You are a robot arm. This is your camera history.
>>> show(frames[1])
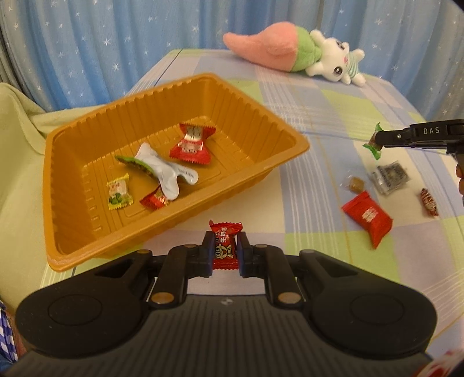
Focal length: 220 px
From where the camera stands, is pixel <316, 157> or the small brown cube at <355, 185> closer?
the small brown cube at <355, 185>
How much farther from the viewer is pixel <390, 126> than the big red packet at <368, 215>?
6.3 inches
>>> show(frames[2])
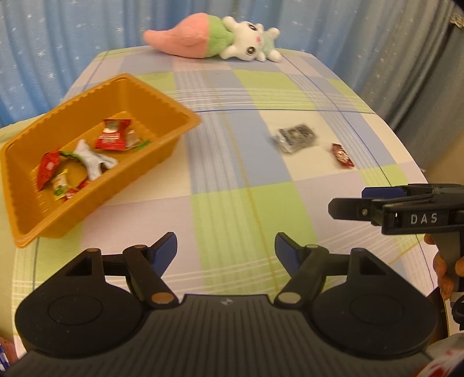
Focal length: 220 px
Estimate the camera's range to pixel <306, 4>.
22.3 inches
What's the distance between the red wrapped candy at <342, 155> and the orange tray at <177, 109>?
11.1 inches
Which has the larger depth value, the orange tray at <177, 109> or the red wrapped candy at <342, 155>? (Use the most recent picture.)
the red wrapped candy
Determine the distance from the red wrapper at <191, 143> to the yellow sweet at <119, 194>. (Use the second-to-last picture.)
4.2 inches
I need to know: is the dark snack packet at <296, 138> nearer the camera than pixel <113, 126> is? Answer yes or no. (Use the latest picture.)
no
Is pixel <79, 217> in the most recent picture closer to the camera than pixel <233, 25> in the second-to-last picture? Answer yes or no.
yes
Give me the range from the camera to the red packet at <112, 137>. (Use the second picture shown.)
11.2 inches
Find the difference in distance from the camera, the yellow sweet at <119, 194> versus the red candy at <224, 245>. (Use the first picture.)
3.3 inches
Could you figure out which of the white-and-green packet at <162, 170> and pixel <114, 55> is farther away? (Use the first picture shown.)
pixel <114, 55>
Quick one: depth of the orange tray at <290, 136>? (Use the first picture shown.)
8.9 inches
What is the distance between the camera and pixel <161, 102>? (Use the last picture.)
11.5 inches
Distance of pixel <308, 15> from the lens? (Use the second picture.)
23.7 inches
